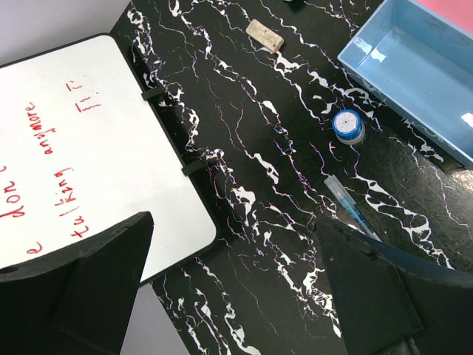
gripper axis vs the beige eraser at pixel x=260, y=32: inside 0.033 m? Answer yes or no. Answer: no
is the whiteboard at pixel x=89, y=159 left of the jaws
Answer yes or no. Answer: yes
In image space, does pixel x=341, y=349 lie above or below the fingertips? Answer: below
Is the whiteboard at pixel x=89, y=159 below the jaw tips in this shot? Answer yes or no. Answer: no
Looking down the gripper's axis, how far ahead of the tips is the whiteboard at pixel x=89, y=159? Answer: about 20.9 cm
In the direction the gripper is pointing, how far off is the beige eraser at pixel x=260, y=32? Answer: about 32.3 cm
